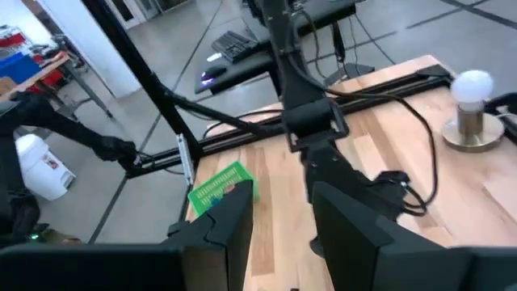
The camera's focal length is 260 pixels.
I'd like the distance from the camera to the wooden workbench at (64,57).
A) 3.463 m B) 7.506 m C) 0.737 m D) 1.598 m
A) 3.463 m
